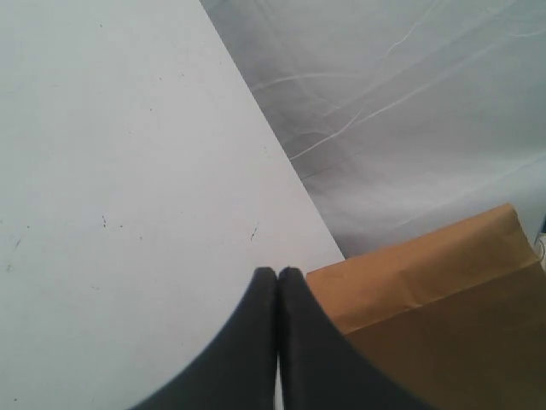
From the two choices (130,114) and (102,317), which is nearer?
(102,317)

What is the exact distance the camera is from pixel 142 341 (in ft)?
0.98

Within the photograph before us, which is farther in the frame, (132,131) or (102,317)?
(132,131)

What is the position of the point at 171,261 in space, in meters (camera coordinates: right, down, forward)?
(-0.087, 0.065, 0.360)

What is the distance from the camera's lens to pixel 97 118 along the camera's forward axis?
0.35 meters

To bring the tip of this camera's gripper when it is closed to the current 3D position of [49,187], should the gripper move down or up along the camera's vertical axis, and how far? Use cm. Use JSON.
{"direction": "up", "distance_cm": 3.1}

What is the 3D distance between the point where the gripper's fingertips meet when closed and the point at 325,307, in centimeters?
40.5

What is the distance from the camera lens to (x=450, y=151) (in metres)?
0.80

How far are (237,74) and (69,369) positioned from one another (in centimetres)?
54.5

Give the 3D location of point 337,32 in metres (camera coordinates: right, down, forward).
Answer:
(0.116, -0.275, 0.756)

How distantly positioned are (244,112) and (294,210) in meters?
0.17

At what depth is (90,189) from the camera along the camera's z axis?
0.31 m

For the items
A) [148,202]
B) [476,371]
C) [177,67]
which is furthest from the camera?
[177,67]

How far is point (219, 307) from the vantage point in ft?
1.29

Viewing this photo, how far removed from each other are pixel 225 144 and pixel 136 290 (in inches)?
10.74

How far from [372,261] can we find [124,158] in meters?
0.32

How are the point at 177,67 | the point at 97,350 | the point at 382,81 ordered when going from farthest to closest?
1. the point at 382,81
2. the point at 177,67
3. the point at 97,350

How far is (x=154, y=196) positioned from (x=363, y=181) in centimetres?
55.5

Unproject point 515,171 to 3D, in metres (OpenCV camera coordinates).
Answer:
(0.449, -0.027, 0.783)

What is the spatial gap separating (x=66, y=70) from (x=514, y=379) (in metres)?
0.53

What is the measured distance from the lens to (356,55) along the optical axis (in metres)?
0.76

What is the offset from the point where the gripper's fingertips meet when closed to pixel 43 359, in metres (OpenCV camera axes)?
(-0.129, 0.064, 0.115)

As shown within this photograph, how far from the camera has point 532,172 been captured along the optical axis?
77.7 centimetres

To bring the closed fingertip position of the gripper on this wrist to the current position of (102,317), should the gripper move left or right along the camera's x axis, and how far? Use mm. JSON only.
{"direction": "left", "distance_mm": 113}

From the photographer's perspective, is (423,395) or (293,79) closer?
(423,395)

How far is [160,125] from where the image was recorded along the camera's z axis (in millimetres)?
432

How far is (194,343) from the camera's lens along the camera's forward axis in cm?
34.3
